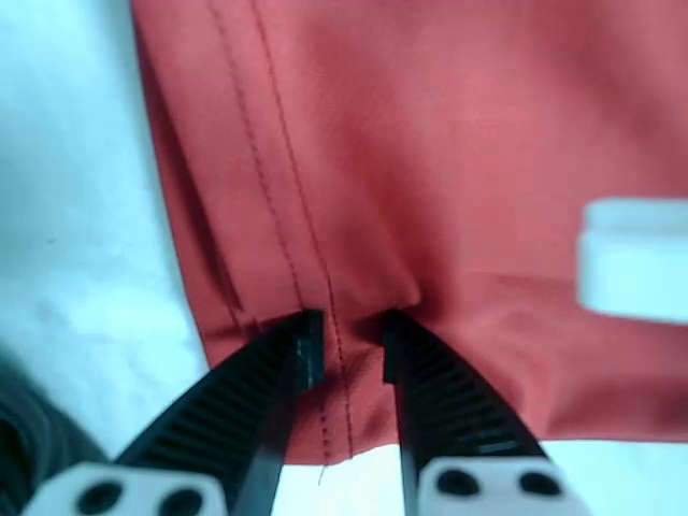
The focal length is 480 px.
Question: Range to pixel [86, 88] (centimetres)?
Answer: About 9.6 centimetres.

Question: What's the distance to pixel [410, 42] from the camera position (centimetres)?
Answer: I'd say 9.7 centimetres.

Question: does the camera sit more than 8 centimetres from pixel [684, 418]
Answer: yes

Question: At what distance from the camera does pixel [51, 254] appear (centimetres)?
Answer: Its depth is about 11.4 centimetres.

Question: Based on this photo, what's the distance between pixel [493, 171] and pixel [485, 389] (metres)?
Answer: About 0.048 metres.

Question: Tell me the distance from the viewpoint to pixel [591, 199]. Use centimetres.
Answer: Pixel [591, 199] sits about 11.6 centimetres away.

